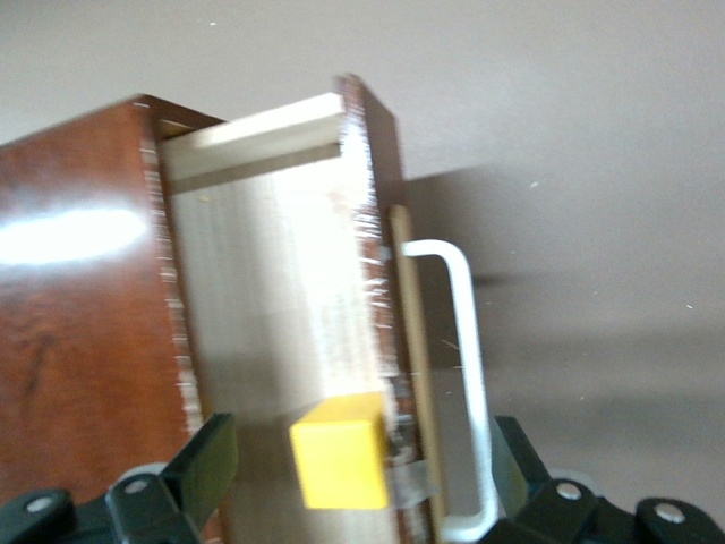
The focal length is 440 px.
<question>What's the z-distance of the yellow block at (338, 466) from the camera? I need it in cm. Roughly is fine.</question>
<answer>22 centimeters</answer>
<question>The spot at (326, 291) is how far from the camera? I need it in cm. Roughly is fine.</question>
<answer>27 centimeters</answer>
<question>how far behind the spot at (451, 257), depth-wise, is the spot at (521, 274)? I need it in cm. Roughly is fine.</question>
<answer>14 centimeters</answer>
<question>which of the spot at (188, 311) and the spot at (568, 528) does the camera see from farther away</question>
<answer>the spot at (188, 311)</answer>
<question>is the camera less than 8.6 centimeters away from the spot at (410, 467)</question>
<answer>no</answer>
